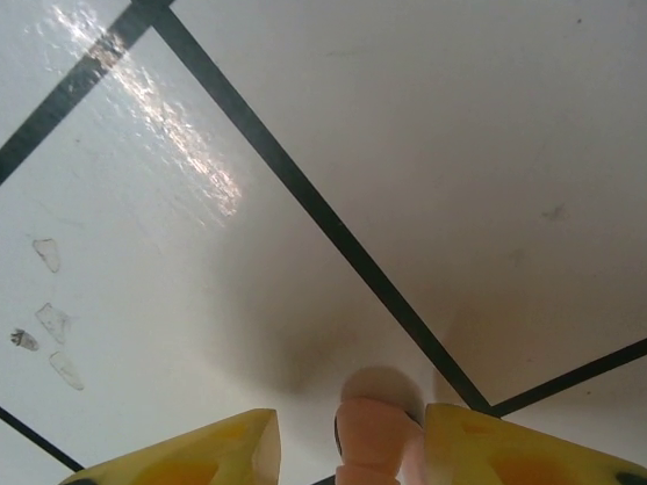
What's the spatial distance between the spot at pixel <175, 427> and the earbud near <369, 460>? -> 50 millimetres
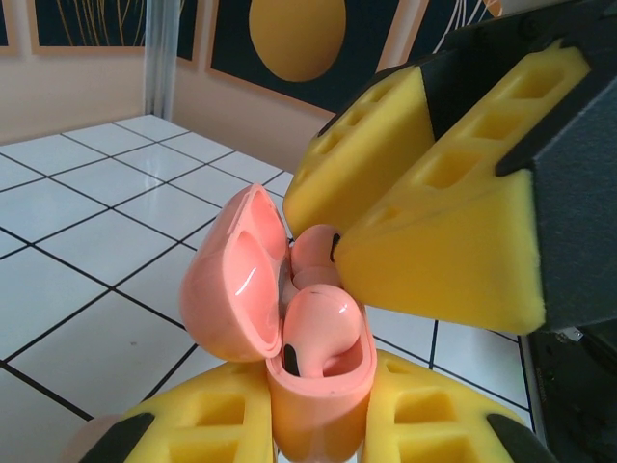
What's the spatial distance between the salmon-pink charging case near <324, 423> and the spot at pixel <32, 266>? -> 381 millimetres
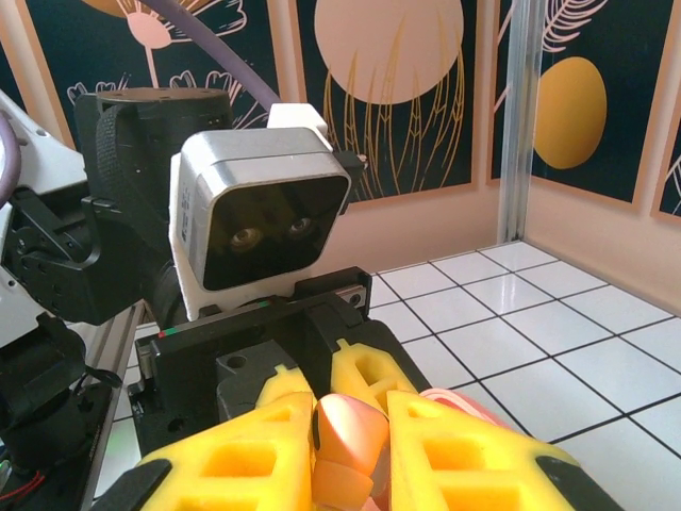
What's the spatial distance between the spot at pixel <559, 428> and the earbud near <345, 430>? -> 401 millimetres
